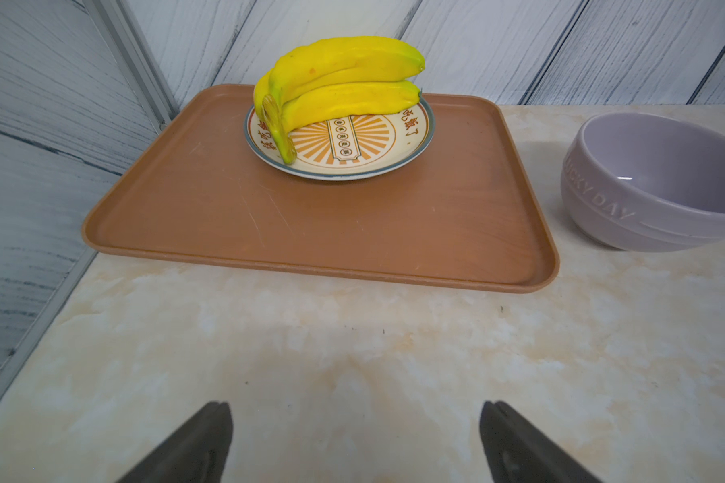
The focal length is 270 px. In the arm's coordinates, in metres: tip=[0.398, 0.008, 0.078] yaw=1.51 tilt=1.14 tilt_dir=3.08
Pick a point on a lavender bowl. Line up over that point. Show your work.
Lavender bowl: at (643, 175)
Where the gripper would land: (347, 437)
Gap right in the picture ≈ 0.243 m
Gap up in the picture ≈ 0.168 m
Picture right, in the arm's axes = (cos(yaw), sin(yaw)) = (cos(1.51), sin(1.51)) = (0.061, 0.998)
Picture up, in the arm's axes = (-sin(yaw), cos(yaw)) = (-0.998, 0.061)
Move = gap right · picture right + gap up · picture up = 0.243 · (0.061, 0.998) + 0.168 · (-0.998, 0.061) = (-0.153, 0.253) m
Goal = tip + move = (0.398, 0.008) + (-0.153, 0.253) = (0.245, 0.261) m
Length of the move = √((-0.153)² + 0.253²) = 0.296 m
Lined up to begin with (within 0.02 m)? 0.296 ≥ 0.02, so no
